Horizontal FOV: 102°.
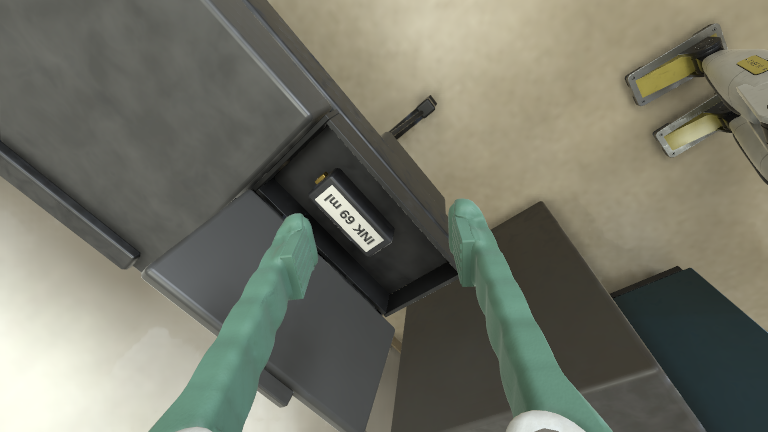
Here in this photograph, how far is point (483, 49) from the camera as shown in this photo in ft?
3.118

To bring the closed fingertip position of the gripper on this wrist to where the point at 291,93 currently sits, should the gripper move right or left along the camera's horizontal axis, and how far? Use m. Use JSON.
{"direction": "left", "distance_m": 0.082}

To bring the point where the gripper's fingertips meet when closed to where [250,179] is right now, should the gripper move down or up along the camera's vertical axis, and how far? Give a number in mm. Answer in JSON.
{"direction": "up", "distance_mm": 49}

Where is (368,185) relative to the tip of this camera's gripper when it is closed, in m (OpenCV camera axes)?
(-0.017, -0.048, 0.206)

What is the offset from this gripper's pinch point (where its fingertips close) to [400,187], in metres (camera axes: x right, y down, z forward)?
(0.021, -0.044, 0.190)

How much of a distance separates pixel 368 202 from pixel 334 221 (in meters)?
0.047

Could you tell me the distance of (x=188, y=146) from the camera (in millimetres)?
319

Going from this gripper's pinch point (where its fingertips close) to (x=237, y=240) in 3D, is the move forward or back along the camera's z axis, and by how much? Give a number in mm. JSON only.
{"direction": "forward", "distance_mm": 113}

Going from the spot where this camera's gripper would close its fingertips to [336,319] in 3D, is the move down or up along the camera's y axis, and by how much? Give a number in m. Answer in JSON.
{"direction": "down", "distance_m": 0.099}

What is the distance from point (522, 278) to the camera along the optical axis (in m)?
0.901

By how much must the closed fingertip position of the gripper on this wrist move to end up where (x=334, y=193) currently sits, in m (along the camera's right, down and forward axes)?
(-0.055, -0.036, 0.180)

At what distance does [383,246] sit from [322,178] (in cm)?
10.9

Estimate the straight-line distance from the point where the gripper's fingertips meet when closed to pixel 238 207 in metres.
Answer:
0.192

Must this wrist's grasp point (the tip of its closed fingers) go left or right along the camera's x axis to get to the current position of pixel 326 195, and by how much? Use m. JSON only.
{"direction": "left", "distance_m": 0.064}

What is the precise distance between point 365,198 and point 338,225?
0.152ft

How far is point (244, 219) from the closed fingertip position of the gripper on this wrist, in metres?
0.185

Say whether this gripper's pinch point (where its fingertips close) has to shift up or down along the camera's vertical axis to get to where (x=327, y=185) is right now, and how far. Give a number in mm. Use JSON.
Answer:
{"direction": "up", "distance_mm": 45}

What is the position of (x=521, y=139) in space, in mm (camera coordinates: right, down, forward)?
(465, -258, 1053)

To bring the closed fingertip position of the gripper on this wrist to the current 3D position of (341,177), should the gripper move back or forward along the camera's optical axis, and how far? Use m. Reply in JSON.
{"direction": "forward", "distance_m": 0.187}

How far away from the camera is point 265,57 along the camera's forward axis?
278 mm
